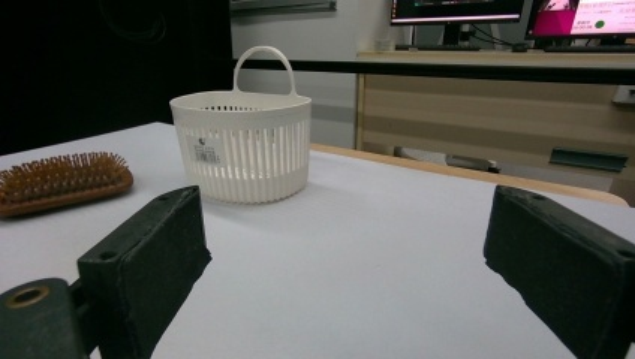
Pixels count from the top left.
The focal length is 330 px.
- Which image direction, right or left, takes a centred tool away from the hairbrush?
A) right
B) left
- A)
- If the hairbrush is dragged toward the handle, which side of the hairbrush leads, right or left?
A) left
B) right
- B)
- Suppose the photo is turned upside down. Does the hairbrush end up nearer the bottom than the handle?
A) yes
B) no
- B)
